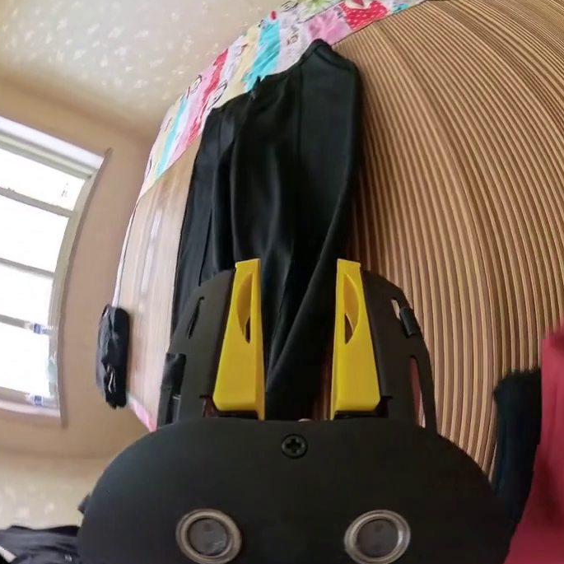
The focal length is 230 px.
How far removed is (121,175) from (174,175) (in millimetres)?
1156

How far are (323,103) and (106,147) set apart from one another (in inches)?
72.90

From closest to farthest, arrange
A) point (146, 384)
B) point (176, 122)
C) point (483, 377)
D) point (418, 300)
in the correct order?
point (483, 377) < point (418, 300) < point (146, 384) < point (176, 122)

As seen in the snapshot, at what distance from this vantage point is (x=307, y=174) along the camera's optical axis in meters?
0.286

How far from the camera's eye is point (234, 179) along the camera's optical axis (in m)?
0.329

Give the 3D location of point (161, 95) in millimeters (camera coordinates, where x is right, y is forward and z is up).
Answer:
(-816, 1102, 1198)

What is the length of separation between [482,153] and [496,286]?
5.20 inches

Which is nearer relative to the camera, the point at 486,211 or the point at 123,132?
the point at 486,211

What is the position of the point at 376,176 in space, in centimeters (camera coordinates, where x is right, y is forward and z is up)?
(10.6, 22.9, 11.8)

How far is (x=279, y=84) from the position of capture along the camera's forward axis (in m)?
0.370

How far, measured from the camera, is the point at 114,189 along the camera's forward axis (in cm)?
135.1

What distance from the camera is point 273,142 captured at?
0.328 metres

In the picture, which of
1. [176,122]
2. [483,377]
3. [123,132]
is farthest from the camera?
[123,132]

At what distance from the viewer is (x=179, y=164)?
2.307ft

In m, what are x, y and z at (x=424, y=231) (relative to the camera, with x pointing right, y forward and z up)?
(0.133, 0.188, 0.046)

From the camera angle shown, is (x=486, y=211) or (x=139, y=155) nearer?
(x=486, y=211)

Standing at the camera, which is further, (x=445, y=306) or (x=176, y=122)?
(x=176, y=122)

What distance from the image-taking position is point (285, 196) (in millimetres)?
286

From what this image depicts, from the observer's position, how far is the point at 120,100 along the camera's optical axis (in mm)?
1067

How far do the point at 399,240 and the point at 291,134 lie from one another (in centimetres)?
24.7

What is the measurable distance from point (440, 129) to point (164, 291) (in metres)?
0.623

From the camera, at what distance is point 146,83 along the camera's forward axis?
983mm

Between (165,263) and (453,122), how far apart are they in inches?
25.78
